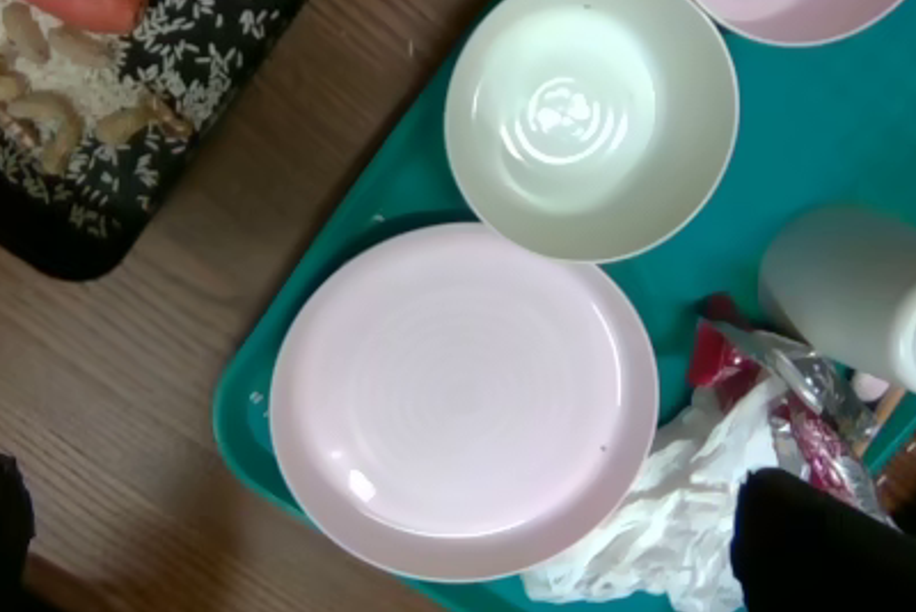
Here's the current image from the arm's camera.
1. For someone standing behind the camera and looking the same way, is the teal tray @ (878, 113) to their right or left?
right
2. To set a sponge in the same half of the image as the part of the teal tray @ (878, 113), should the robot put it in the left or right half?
right
